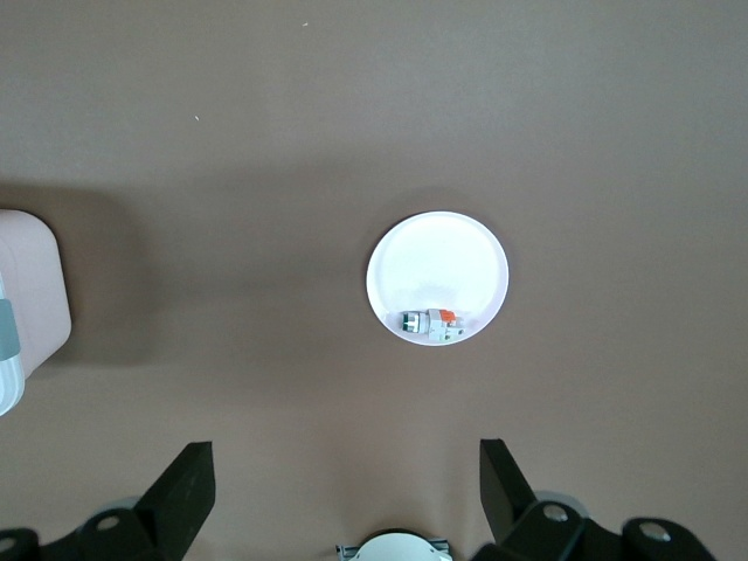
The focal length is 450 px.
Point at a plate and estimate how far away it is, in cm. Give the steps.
Position in the image: (440, 260)
Opposite edges: (366, 278), (507, 278)
Apparent span = 507 - 366 = 141 px
Actual span ≈ 18.6 cm
Depth = focal length × actual span / apparent span = 450 × 18.6 / 141 = 59.4 cm
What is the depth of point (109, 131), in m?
0.544
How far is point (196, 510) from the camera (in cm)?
13.5
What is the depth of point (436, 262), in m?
0.594
